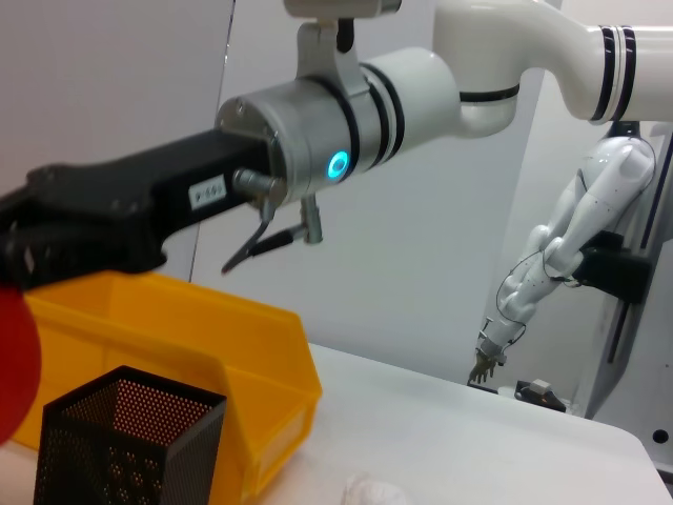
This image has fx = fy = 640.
Quick one: how much further out is the spot at pixel (604, 269) than the spot at pixel (375, 346), in centimetres?
Roughly 108.7 cm farther from the camera.

please estimate depth for the spot at pixel (110, 280)
Use centimetres.
Approximately 57.4 cm.

how far the spot at pixel (139, 332) from the spot at pixel (599, 428)
Use centimetres.
About 56.8 cm, straight-line.

Looking at this photo, what's the depth of the spot at pixel (139, 332), in centimetres?
42.8 cm or so.

Depth check: which is nearer the camera, the spot at pixel (448, 357) or the spot at pixel (102, 467)?
The spot at pixel (102, 467) is the nearer one.

So is the spot at pixel (599, 428) further from the camera than 100 cm, would you say? Return a boolean.
false

Between the spot at pixel (110, 280) and the spot at pixel (102, 467), what's the distance, in centimetres?
Estimated: 27.6 cm.

